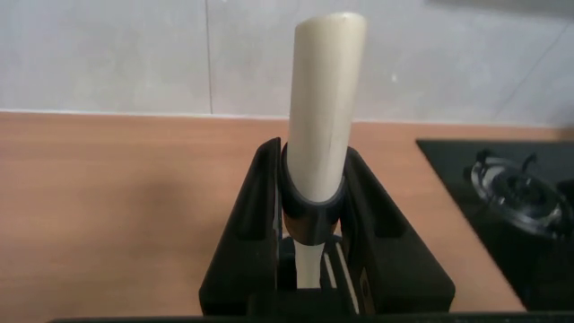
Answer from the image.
Input: What's the as-the-crow-flies distance from the surface at (x=439, y=171) to the surface at (x=209, y=98)?
Output: 570 mm
Input: Let me know the depth of the surface at (x=439, y=171).
Output: 681 mm
Input: What is the distance between the camera and the surface at (x=451, y=213)?
Output: 599 mm
Input: which one closer to camera, the surface at (x=429, y=99) or the surface at (x=89, y=179)?
Output: the surface at (x=89, y=179)
